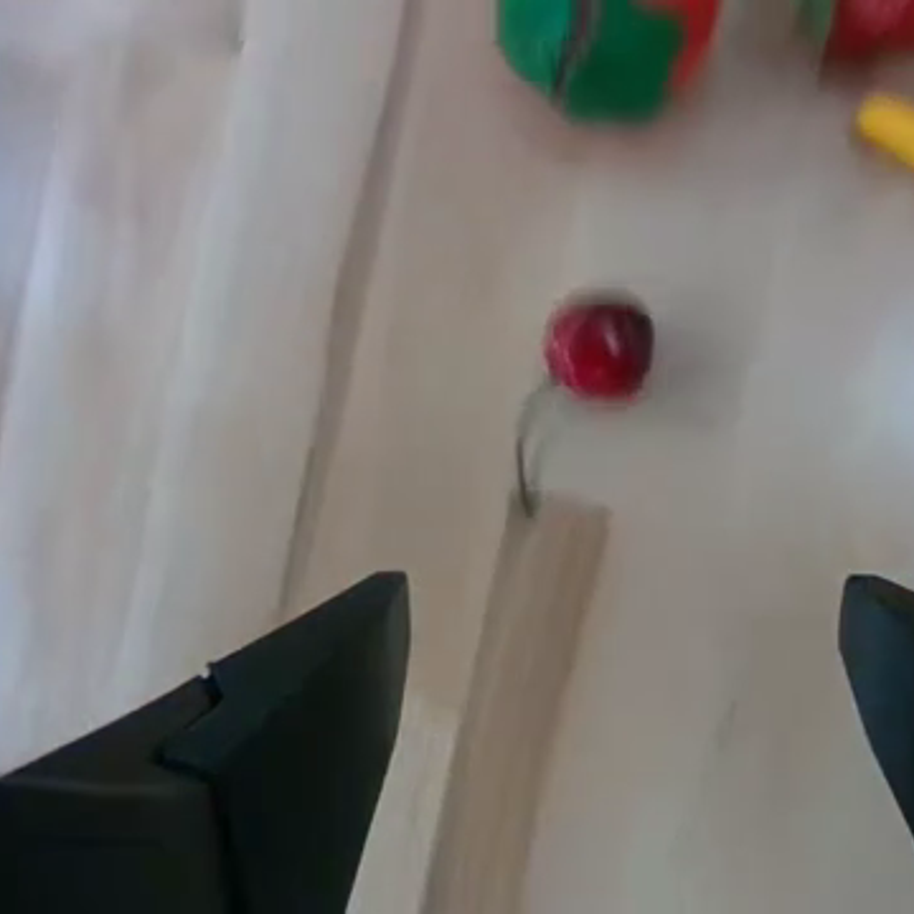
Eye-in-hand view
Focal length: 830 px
Right now, the lone cherry is 67 millimetres from the gripper tips.
